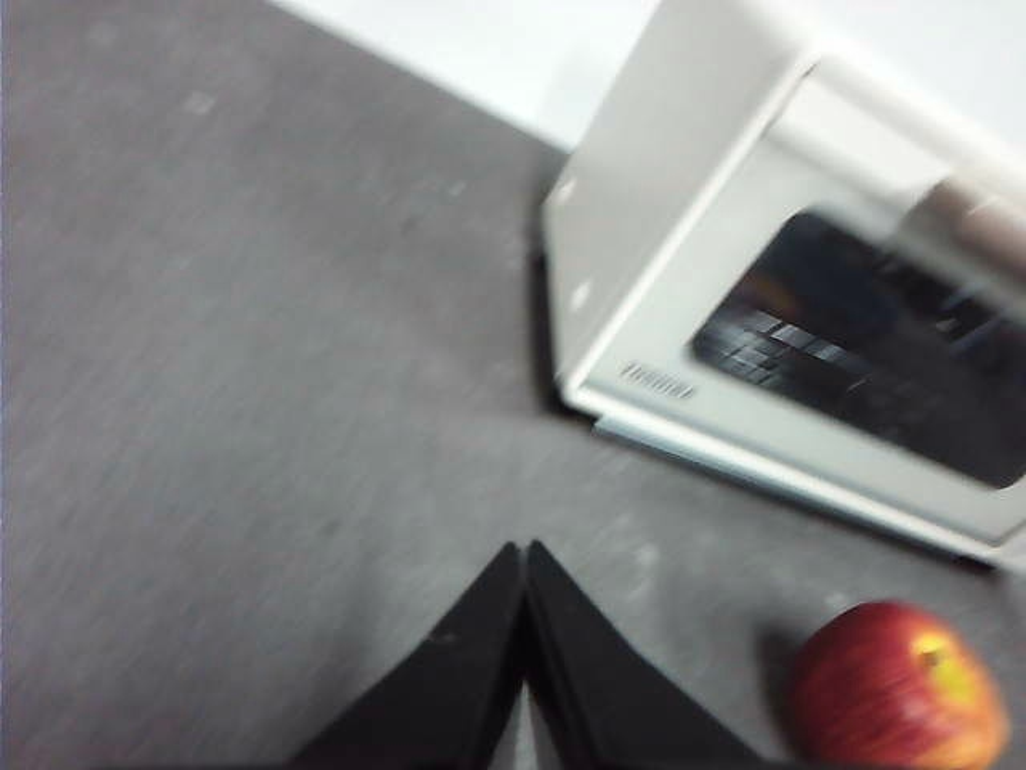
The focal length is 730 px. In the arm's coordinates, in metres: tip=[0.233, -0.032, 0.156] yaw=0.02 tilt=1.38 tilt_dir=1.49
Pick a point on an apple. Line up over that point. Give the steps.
Apple: pixel (892, 690)
Spot straight below the gripper: below the image
Error right in the image ≈ 0.194 m
Error up in the image ≈ 0.083 m
Image right, in the arm's axes = (cos(yaw), sin(yaw)) = (cos(0.02), sin(0.02)) = (1.000, 0.020)
Image up, in the arm's axes = (-sin(yaw), cos(yaw)) = (-0.020, 1.000)
Move = error right × image right + error up × image up = 0.194 × (1.000, 0.020) + 0.083 × (-0.020, 1.000) = (0.192, 0.087) m
New position = tip + move = (0.233, -0.032) + (0.192, 0.087) = (0.425, 0.055) m
Distance to move = √(0.192² + 0.087²) = 0.211 m
Lined up before the move (within 0.02 m)? 0.211 ≥ 0.02, so no
